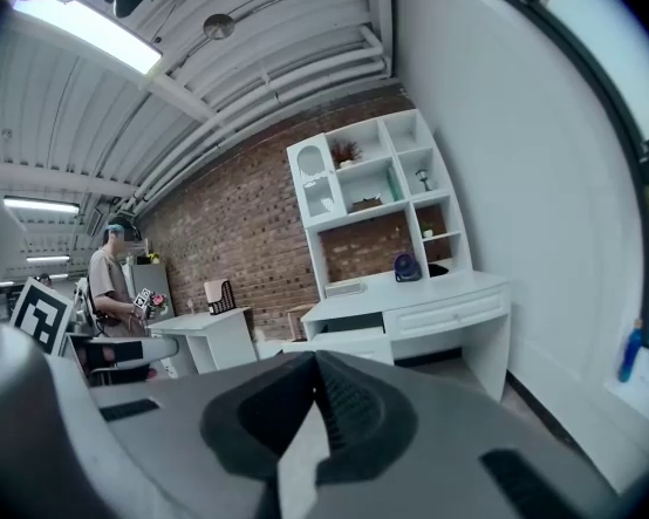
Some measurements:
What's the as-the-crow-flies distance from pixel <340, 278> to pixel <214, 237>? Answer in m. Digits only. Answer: 1.41
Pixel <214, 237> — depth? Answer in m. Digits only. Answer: 1.73
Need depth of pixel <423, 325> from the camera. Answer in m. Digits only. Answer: 0.69
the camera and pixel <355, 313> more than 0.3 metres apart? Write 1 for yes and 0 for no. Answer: 1
